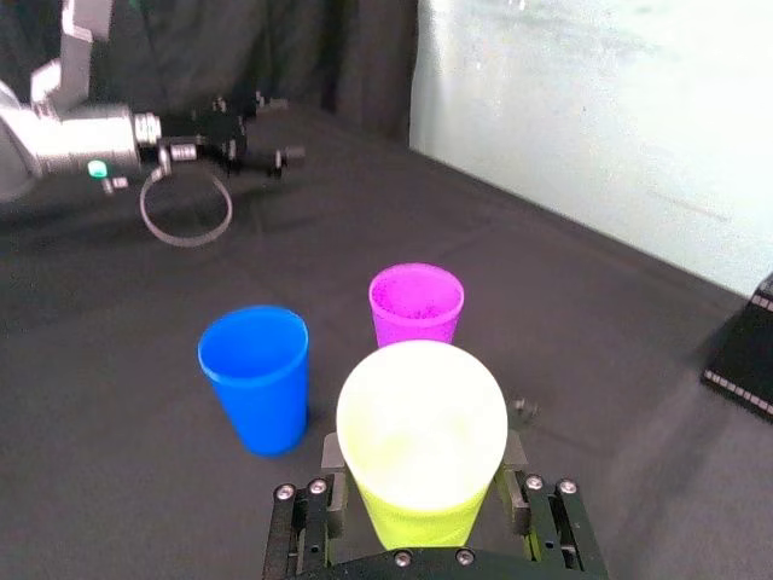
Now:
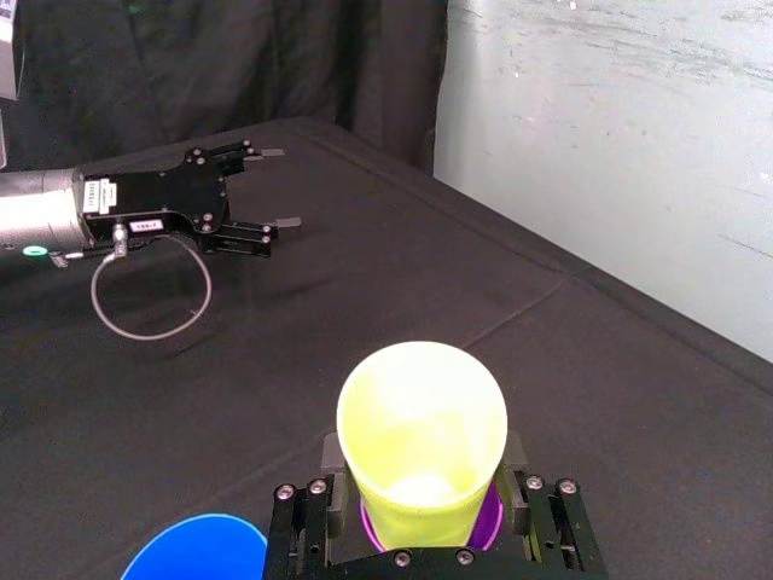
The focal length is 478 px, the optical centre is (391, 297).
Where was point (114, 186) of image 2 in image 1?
[157, 120]
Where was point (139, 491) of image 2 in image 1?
[184, 346]
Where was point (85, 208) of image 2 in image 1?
[137, 135]
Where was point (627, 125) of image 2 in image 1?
[570, 103]
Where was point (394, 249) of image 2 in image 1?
[376, 195]
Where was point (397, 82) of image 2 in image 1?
[375, 73]
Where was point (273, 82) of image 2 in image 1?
[266, 70]
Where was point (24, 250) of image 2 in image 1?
[90, 167]
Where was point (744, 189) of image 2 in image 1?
[663, 150]
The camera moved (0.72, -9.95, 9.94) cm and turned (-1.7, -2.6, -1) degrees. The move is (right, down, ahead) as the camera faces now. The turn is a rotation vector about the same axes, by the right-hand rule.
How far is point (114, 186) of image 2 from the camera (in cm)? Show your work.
Match in image 1: (157, 120)
Lens distortion: small
Without the rotation = (157, 120) rotated by (1.7, 2.6, 1) degrees = (184, 104)
Shift in y = 104 - 186 = -82 px
Pixels from centre = 104 - 297 = -193 px
Depth = (focal length * move down - pixels from centre * move ahead) / shift = (478 * (-9.95) - (-193) * 9.94) / (-82) = (-4756.1 - (-1918.42)) / (-82) = -2837.68 / (-82) = 34.6 cm
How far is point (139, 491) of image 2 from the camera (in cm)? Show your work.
Match in image 1: (184, 346)
Lens distortion: small
Without the rotation = (184, 346) rotated by (1.7, 2.6, 1) degrees = (209, 328)
Shift in y = 328 - 491 = -163 px
Pixels from centre = 328 - 297 = 31 px
Depth = (focal length * move down - pixels from centre * move ahead) / shift = (478 * (-9.95) - 31 * 9.94) / (-163) = (-4756.1 - 308.14) / (-163) = -5064.24 / (-163) = 31.1 cm
